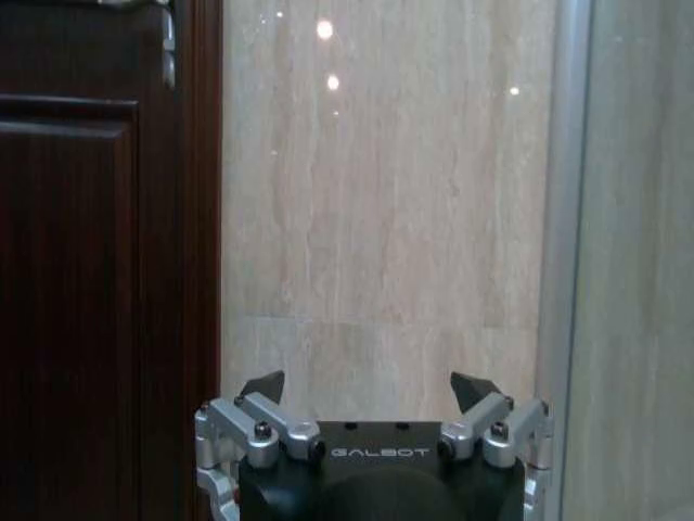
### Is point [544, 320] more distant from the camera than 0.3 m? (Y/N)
Y

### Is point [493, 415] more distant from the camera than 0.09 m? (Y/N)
Y

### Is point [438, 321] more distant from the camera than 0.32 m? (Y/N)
Y

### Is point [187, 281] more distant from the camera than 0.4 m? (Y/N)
Y

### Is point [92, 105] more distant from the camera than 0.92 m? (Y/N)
N

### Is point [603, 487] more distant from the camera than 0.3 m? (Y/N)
Y

